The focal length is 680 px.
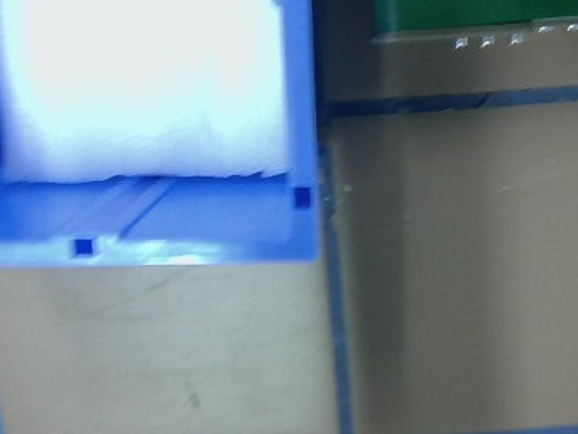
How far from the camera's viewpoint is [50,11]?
0.39 m

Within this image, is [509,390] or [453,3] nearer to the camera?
[453,3]

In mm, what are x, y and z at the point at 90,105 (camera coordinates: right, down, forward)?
(-113, -64, 402)

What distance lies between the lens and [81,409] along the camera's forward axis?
48.8cm

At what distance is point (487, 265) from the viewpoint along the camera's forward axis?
447mm

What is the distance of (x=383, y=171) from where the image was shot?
0.44 metres

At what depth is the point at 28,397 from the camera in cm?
48.7

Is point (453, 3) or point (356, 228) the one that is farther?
point (356, 228)

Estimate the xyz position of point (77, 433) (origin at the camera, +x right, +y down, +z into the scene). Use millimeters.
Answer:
(-147, 151, 492)

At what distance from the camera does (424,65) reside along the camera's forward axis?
419mm

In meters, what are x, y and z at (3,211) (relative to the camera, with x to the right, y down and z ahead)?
(-0.144, -0.003, 0.358)

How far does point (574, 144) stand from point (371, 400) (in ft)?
0.72

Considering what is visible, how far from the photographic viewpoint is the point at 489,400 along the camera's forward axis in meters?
0.47

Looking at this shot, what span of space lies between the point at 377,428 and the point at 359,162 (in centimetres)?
19.1

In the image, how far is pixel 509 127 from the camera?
42.5 cm

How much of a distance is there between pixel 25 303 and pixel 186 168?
0.513ft

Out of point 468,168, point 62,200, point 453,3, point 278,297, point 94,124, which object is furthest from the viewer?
point 278,297

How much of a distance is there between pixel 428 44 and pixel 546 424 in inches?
10.93

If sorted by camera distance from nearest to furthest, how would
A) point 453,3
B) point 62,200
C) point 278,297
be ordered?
point 453,3
point 62,200
point 278,297

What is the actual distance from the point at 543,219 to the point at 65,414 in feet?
1.16

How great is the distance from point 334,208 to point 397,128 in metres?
0.07

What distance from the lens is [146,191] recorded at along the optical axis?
15.20 inches
